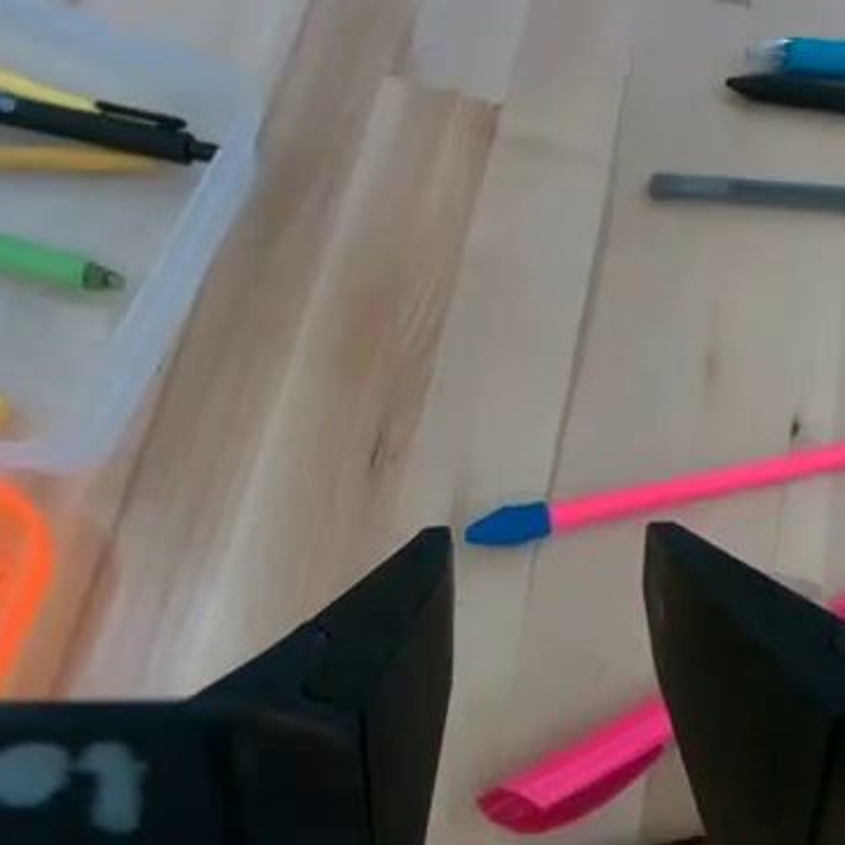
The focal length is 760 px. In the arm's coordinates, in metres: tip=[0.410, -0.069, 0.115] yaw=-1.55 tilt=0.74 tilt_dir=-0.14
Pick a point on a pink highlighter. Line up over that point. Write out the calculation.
Pink highlighter: at (585, 773)
Going straight down, the gripper lands at: (465, 648)
Error right in the image ≈ 0.032 m
Error up in the image ≈ -0.033 m
Image right, in the arm's axes = (cos(yaw), sin(yaw)) = (cos(-1.55), sin(-1.55)) = (0.021, -1.000)
Image up, in the arm's axes = (-sin(yaw), cos(yaw)) = (1.000, 0.021)
Move = error right × image right + error up × image up = 0.032 × (0.021, -1.000) + (-0.033) × (1.000, 0.021) = (-0.032, -0.033) m
Goal = tip + move = (0.410, -0.069) + (-0.032, -0.033) = (0.378, -0.102) m
Distance to move = √((-0.032)² + (-0.033)²) = 0.046 m
Lined up to begin with (within 0.02 m)? 0.046 ≥ 0.02, so no
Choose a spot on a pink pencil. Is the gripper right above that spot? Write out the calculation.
Pink pencil: at (517, 524)
Going straight down, the gripper lands at: (465, 648)
Error right in the image ≈ 0.014 m
Error up in the image ≈ 0.035 m
Image right, in the arm's axes = (cos(yaw), sin(yaw)) = (cos(-1.55), sin(-1.55)) = (0.021, -1.000)
Image up, in the arm's axes = (-sin(yaw), cos(yaw)) = (1.000, 0.021)
Move = error right × image right + error up × image up = 0.014 × (0.021, -1.000) + 0.035 × (1.000, 0.021) = (0.035, -0.013) m
Goal = tip + move = (0.410, -0.069) + (0.035, -0.013) = (0.445, -0.082) m
Distance to move = √(0.035² + (-0.013)²) = 0.037 m
Lined up (within 0.02 m)? 0.037 ≥ 0.02, so no
